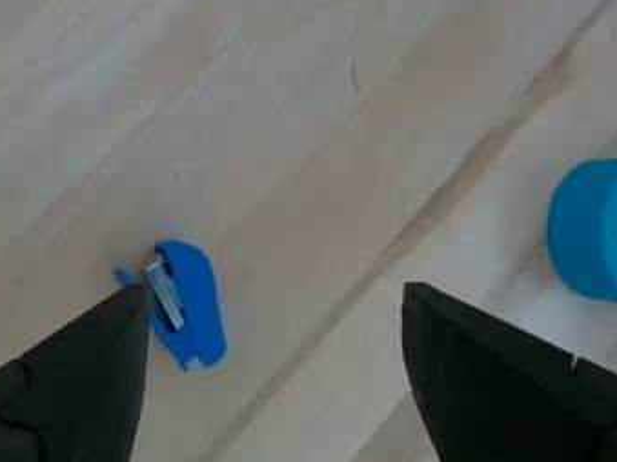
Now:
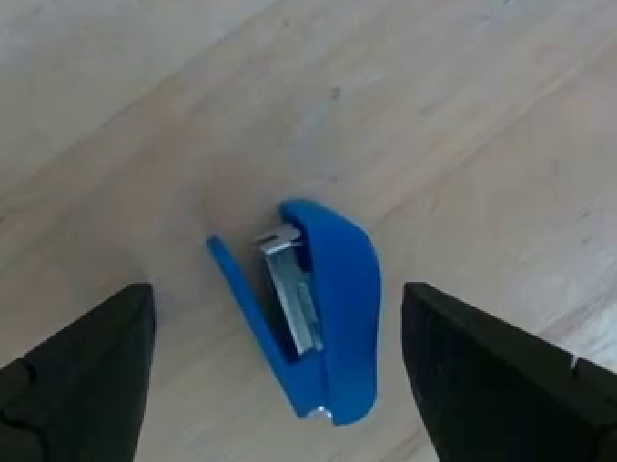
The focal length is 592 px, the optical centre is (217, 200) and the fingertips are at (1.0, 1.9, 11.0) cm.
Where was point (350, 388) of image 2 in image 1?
[209, 343]
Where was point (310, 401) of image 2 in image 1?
[186, 354]
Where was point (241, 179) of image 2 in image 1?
[131, 232]
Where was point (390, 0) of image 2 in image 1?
[199, 120]
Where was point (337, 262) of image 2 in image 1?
[190, 271]
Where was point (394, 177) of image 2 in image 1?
[220, 219]
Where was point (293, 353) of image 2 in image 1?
[172, 328]
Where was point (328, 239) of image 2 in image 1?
[181, 257]
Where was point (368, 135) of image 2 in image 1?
[201, 196]
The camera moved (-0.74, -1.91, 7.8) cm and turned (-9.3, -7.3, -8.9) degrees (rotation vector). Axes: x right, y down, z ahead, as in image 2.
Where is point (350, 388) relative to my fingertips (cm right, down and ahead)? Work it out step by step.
Match in image 1: (209, 343)
Lens distortion: small
Without the rotation = (209, 343) rotated by (9.3, 7.3, 8.9) degrees = (270, 248)
Shift in y = 248 - 388 = -140 px
Pixels from centre = 248 - 200 = 48 px
Depth = (focal length · move down - pixels from centre · move ahead) / shift = (592 · (-1.91) - 48 · 7.8) / (-140) = (-1130.72 - 374.4) / (-140) = -1505.12 / (-140) = 10.8 cm
Right of the camera = (x - centre x) · depth / focal length = (350 - 217) · 10.8 / 592 = 2.4 cm
Down from the camera = (y - centre y) · depth / focal length = (388 - 200) · 10.8 / 592 = 3.4 cm
From the fingertips = (right, down, depth) - fingertips = (2.4, 3.4, 10.8) - (1.0, 1.9, 11.0) = (1.4, 1.5, -0.2) cm
Would closing now pinch that exact spot? maybe
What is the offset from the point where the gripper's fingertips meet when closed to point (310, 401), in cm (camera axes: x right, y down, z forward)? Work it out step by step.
Match in image 1: (186, 354)
Lens distortion: small
Without the rotation = (186, 354) rotated by (9.3, 7.3, 8.9) degrees = (246, 254)
Shift in y = 254 - 401 = -147 px
Pixels from centre = 254 - 200 = 54 px
Depth = (focal length · move down - pixels from centre · move ahead) / shift = (592 · (-1.91) - 54 · 7.8) / (-147) = (-1130.72 - 421.2) / (-147) = -1551.92 / (-147) = 10.6 cm
Right of the camera = (x - centre x) · depth / focal length = (310 - 217) · 10.6 / 592 = 1.7 cm
Down from the camera = (y - centre y) · depth / focal length = (401 - 200) · 10.6 / 592 = 3.6 cm
From the fingertips = (right, down, depth) - fingertips = (1.7, 3.6, 10.6) - (1.0, 1.9, 11.0) = (0.7, 1.7, -0.4) cm
Would closing now pinch that exact spot? maybe
